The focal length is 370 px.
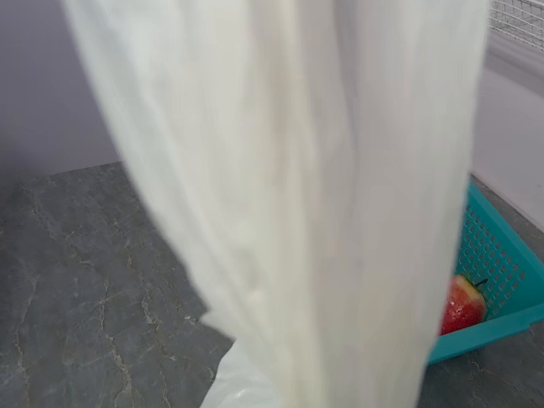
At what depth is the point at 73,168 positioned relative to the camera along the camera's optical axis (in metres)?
0.701

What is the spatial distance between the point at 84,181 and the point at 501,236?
1.939 ft

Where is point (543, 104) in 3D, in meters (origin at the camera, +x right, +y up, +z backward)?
(0.419, 0.144, -0.490)

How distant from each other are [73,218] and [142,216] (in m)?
0.083

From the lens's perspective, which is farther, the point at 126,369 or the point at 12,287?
the point at 12,287

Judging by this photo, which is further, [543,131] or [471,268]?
[543,131]

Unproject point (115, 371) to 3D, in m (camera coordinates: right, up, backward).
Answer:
(-0.142, -0.150, -0.416)

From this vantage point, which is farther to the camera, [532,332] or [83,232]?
[83,232]

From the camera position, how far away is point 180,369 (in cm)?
41.0

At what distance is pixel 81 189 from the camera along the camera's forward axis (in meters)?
0.626

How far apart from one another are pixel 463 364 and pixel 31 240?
540 millimetres

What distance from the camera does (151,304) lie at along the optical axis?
0.471 metres

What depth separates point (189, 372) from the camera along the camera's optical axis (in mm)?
407

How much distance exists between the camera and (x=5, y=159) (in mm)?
673

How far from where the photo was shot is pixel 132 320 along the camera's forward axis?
0.457 metres

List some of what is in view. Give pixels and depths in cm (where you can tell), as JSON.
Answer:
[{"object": "white plastic bag", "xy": [289, 155]}, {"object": "red apple", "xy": [462, 307], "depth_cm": 37.3}, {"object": "teal lattice basket", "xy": [508, 281], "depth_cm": 36.5}]

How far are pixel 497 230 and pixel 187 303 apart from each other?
0.364m

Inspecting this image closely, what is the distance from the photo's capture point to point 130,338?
442mm
